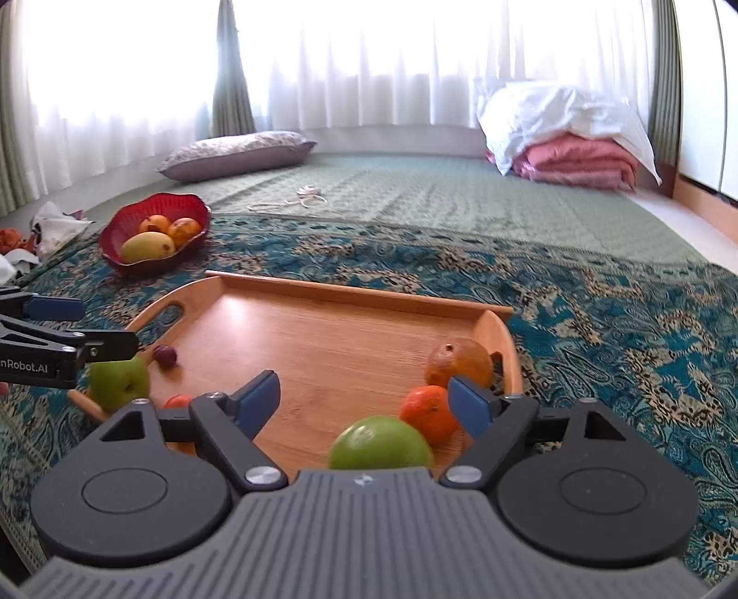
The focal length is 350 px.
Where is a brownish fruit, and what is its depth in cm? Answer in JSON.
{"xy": [457, 356], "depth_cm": 23.7}
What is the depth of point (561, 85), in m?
1.006
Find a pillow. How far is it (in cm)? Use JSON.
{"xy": [236, 155], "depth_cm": 124.1}
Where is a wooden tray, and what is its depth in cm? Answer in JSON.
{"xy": [347, 352], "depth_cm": 31.3}
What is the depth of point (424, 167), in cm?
122.5
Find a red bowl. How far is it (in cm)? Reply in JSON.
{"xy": [175, 207], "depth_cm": 58.9}
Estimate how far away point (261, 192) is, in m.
0.936
